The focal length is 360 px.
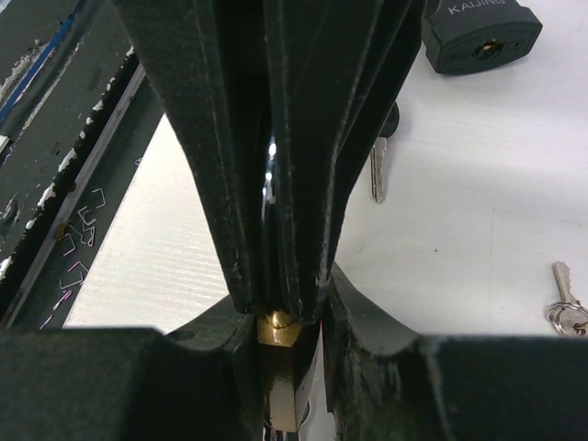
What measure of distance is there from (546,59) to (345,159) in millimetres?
204

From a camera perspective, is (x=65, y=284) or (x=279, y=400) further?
(x=65, y=284)

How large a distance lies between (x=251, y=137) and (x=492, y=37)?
0.628 ft

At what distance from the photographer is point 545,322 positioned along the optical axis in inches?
5.99

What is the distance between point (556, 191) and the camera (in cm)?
17.7

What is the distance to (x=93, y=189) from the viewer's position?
0.222 m

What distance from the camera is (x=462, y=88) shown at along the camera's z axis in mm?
210

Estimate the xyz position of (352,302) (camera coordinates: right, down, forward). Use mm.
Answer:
(15, 21, 98)

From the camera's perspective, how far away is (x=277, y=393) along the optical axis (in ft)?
0.337

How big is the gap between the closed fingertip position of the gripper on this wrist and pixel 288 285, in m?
0.066

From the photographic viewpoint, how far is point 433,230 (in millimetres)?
174

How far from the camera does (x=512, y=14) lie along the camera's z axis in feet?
0.631

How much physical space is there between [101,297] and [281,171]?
0.149m

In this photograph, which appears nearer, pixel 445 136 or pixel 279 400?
pixel 279 400

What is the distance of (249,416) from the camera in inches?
3.40

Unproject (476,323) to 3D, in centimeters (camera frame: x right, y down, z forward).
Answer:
(7.7, 4.3, 15.4)

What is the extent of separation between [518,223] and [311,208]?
0.146m

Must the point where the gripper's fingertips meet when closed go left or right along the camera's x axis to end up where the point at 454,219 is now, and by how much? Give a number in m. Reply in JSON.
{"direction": "right", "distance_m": 0.078}

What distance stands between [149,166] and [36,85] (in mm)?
113

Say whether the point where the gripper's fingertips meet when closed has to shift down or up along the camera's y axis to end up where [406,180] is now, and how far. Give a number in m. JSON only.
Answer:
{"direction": "up", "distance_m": 0.042}

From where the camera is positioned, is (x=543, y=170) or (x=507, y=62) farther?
(x=507, y=62)

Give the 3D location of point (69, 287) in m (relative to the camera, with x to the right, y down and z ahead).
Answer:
(-0.125, 0.034, 0.196)

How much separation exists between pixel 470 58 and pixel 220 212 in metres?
0.197

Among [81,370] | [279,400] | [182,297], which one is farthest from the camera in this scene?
[182,297]

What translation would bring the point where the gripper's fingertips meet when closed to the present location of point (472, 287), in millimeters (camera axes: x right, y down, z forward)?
(80, 10, 12)

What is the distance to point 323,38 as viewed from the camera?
5.2 centimetres

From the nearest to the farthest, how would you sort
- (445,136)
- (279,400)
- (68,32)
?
(279,400) < (445,136) < (68,32)
